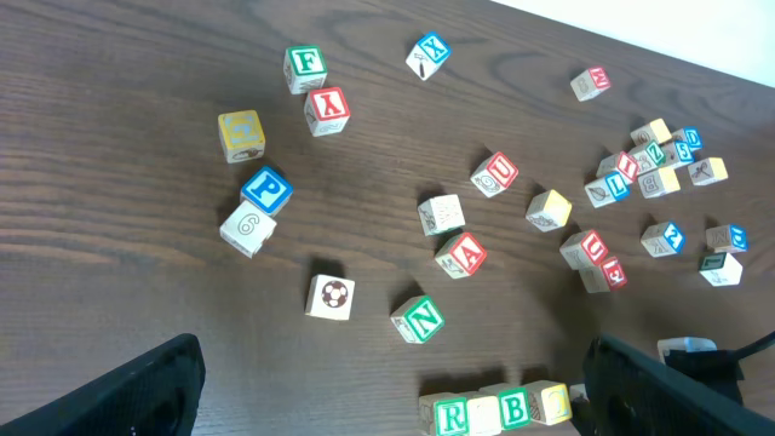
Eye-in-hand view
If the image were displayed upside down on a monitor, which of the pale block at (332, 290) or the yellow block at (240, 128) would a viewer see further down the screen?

the yellow block

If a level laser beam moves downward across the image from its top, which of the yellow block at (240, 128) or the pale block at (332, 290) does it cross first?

the yellow block

